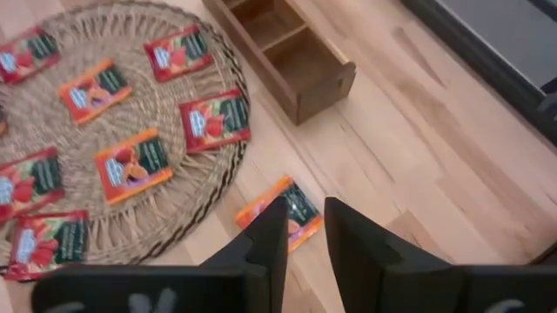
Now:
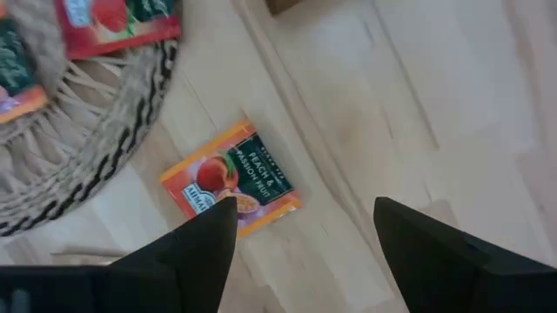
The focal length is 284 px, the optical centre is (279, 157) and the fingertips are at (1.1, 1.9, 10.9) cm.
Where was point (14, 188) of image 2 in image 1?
[133, 235]
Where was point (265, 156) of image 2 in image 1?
[300, 195]
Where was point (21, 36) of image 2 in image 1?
[161, 144]
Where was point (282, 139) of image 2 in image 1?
[308, 186]
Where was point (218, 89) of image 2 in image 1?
[269, 163]
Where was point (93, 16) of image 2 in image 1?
[205, 131]
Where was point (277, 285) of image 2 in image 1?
[316, 288]
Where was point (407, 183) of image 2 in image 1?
[384, 203]
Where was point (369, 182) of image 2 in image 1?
[361, 203]
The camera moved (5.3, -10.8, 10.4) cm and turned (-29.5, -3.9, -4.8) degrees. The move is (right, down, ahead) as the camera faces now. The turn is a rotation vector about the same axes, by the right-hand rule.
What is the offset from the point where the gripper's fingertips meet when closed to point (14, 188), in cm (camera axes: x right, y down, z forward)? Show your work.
In image 1: (133, 235)
Lens distortion: small
With the camera's turn undone = (133, 235) rotated by (29.5, 3.9, 4.8) degrees = (157, 74)
Disparity in x = 157 - 14 = 143 px
Pixels from centre = 157 - 279 = -122 px
Depth = (focal length * move right - pixels from centre * move ahead) / disparity = (284 * 5.3 - (-122) * 10.4) / 143 = (1505.2 - (-1268.8)) / 143 = 2774 / 143 = 19.4 cm
Right of the camera ≈ -18.3 cm
Down from the camera ≈ 2.1 cm
From the fingertips = (right, down, depth) - fingertips = (-18.3, 2.1, 19.4) - (1.1, 1.9, 10.9) = (-19.4, 0.2, 8.5) cm
Between the fingers? no
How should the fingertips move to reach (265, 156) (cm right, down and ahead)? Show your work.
In image 1: (300, 195)
Lens distortion: small
With the camera's turn undone = (300, 195) rotated by (29.5, 3.9, 4.8) degrees = (325, 46)
Disparity in y = 46 - 156 = -110 px
Pixels from centre = 46 - 157 = -111 px
Depth = (focal length * move down - pixels from centre * move ahead) / disparity = (284 * (-10.8) - (-111) * 10.4) / (-110) = (-3067.2 - (-1154.4)) / (-110) = -1912.8 / (-110) = 17.4 cm
Right of the camera = (x - centre x) * depth / focal length = (265 - 279) * 17.4 / 284 = -0.9 cm
Down from the camera = (y - centre y) * depth / focal length = (156 - 157) * 17.4 / 284 = -0.1 cm
From the fingertips = (right, down, depth) - fingertips = (-0.9, -0.1, 17.4) - (1.1, 1.9, 10.9) = (-2.0, -2.0, 6.5) cm
Between the fingers? no
